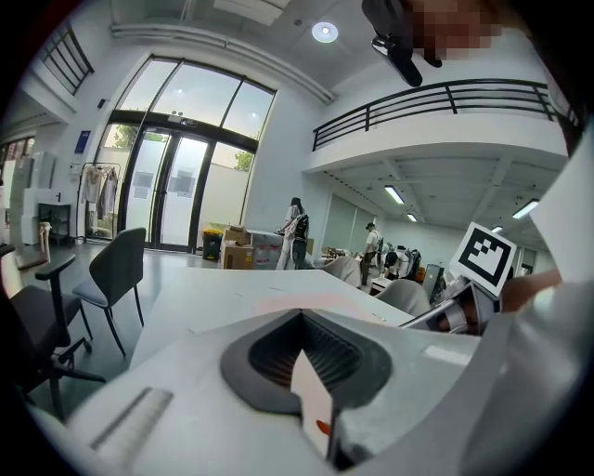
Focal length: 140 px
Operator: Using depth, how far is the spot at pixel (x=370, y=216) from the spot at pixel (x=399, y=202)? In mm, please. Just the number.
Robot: 1869
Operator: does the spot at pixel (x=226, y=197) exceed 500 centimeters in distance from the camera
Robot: No.
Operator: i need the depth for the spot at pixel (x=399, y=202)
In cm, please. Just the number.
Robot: 310
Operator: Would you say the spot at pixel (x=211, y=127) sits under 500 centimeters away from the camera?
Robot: Yes.
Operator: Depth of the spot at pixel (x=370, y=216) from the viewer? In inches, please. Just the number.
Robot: 195
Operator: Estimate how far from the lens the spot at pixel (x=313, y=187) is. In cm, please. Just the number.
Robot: 332
